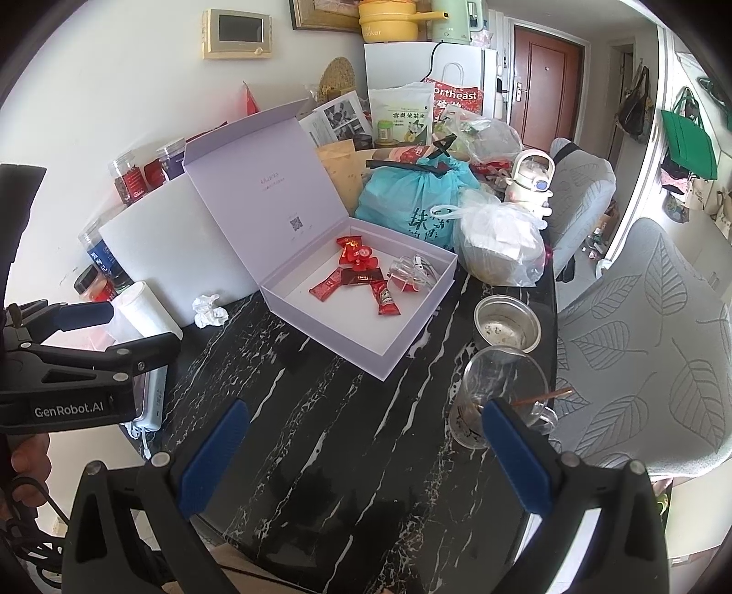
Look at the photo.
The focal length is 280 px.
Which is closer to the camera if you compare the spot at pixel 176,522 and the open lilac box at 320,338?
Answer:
the spot at pixel 176,522
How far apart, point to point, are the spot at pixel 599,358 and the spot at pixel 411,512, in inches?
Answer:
15.6 inches
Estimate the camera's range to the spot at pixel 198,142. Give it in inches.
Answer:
10.9 inches
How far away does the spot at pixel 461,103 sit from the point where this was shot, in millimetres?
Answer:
764 millimetres
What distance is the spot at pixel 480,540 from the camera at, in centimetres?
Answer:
22.1 centimetres
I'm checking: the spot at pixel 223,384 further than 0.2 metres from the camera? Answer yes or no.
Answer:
yes
